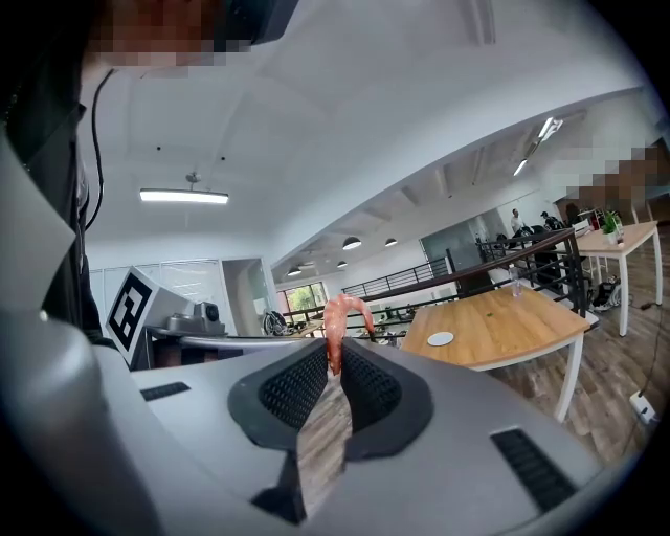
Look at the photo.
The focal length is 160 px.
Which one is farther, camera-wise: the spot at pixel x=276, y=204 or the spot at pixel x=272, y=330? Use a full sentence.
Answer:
Of the pair the spot at pixel x=276, y=204 and the spot at pixel x=272, y=330, the one farther out is the spot at pixel x=276, y=204.
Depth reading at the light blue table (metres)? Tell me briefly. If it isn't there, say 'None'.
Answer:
None
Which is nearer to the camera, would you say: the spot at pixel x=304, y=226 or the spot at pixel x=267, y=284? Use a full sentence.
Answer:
Of the spot at pixel x=304, y=226 and the spot at pixel x=267, y=284, the one in front from the camera's view is the spot at pixel x=304, y=226.
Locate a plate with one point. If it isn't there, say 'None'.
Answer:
x=441, y=338
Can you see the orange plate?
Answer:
No.
